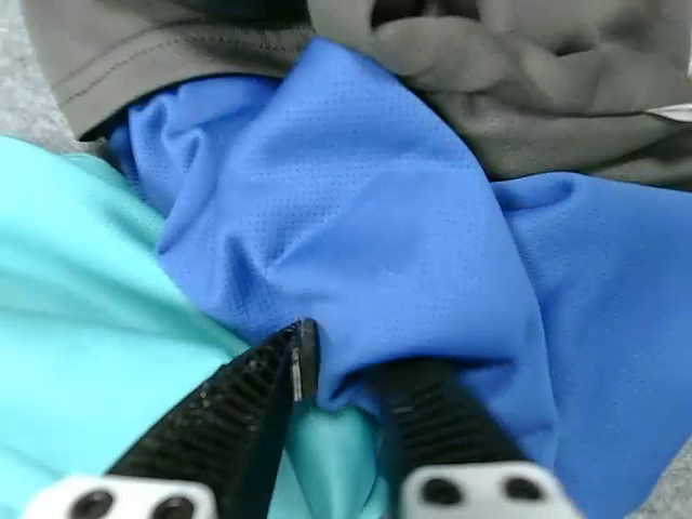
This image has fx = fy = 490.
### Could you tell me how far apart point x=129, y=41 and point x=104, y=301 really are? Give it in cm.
approximately 8.1 cm

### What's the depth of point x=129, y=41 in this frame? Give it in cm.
approximately 15.6 cm

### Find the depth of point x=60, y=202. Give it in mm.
approximately 151 mm

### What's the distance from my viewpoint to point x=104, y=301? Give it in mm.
approximately 147 mm

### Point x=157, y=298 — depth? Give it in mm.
approximately 148 mm

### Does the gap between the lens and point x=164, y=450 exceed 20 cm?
no

